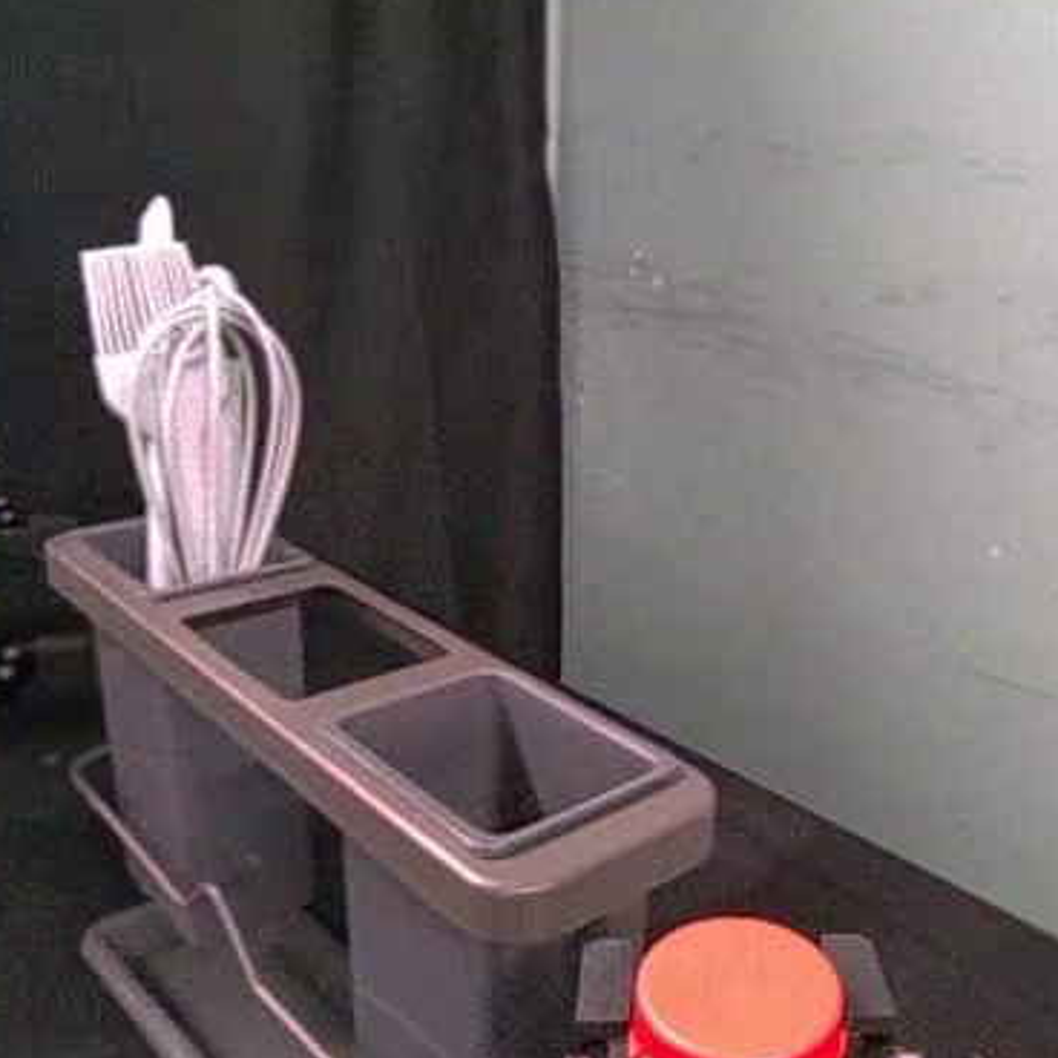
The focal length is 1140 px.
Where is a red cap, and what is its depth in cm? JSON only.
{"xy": [740, 999], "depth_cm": 13.9}
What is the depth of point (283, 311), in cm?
92.2
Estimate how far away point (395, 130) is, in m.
0.904
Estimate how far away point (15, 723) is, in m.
0.552
